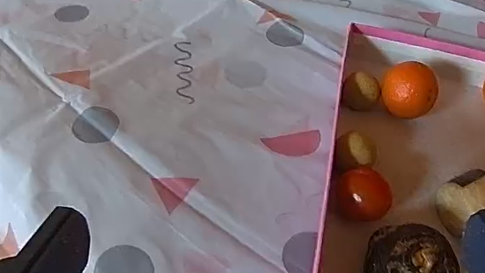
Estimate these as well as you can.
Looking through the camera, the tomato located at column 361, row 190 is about 8.6 in away.
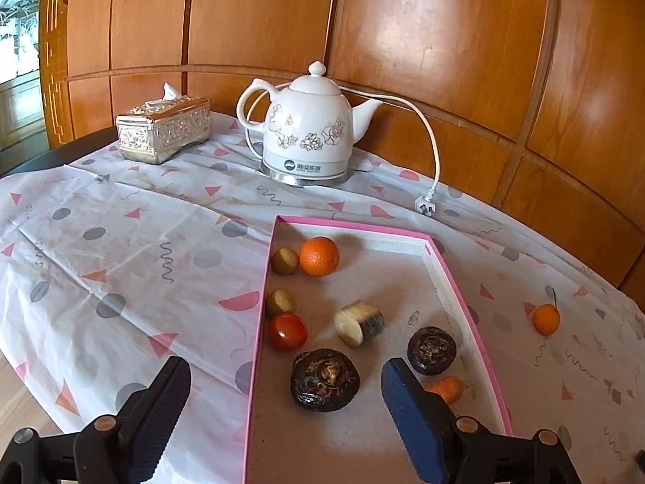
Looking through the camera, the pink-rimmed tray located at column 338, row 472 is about 6.5 in away.
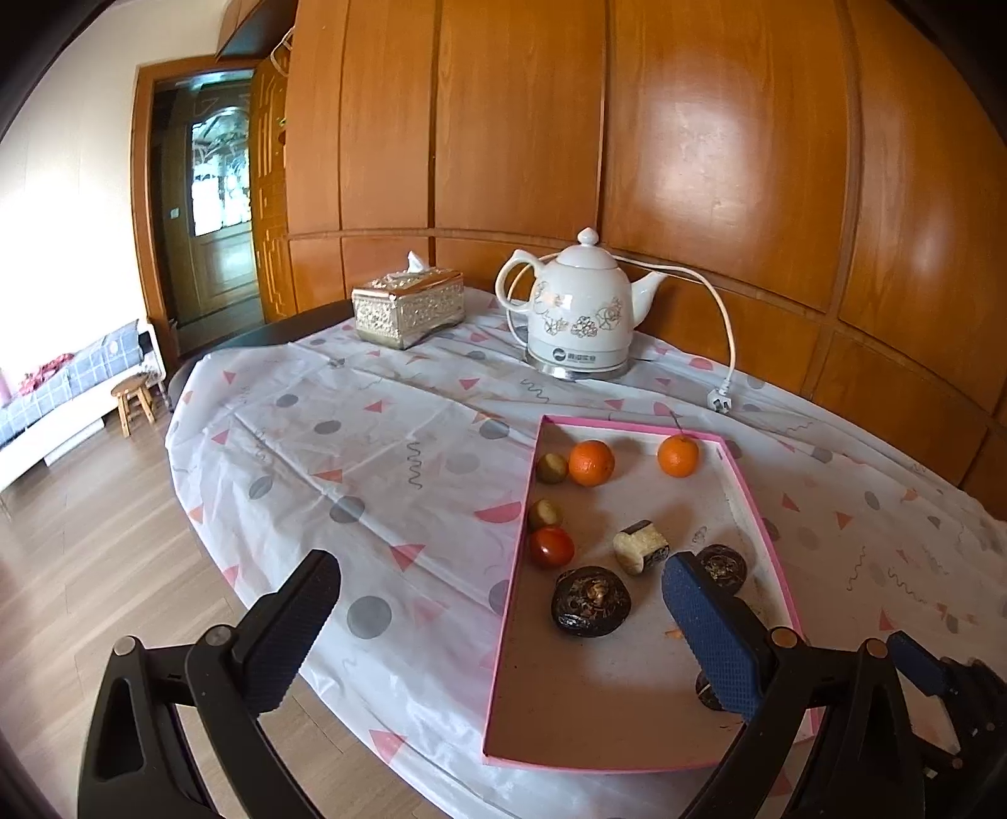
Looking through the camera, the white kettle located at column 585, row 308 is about 17.6 in away.
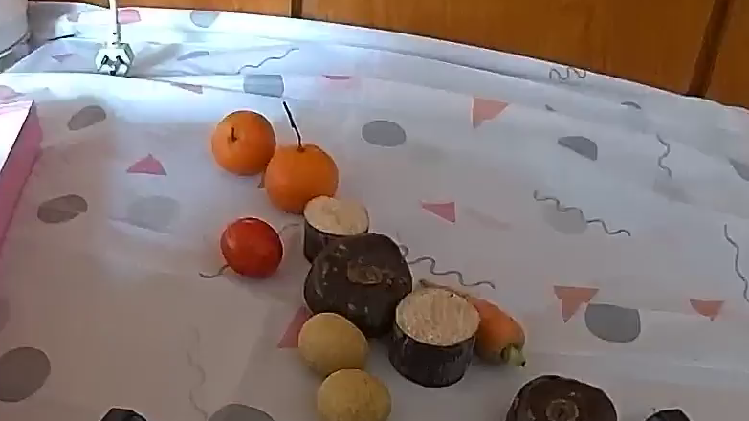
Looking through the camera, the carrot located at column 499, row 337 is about 9.6 in away.
